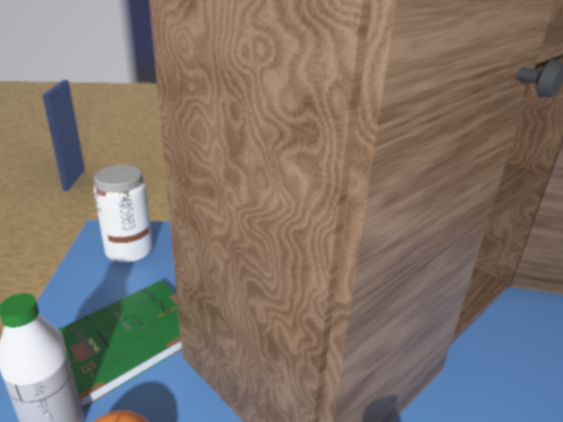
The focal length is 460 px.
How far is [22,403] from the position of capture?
41.3 cm

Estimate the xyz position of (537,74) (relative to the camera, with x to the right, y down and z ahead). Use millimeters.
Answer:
(190, -103, 357)

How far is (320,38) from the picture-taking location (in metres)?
0.25

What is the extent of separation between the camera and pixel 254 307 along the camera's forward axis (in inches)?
15.72

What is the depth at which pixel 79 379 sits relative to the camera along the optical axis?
0.51 meters

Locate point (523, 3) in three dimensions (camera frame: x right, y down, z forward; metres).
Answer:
(0.163, -0.142, 0.323)

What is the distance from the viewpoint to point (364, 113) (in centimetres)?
25.8

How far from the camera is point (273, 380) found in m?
0.42

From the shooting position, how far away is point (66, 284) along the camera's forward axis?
26.28 inches

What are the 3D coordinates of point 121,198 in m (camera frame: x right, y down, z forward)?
(-0.232, -0.019, 0.656)

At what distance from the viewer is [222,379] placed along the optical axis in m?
0.50

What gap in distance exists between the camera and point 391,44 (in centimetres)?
23.4
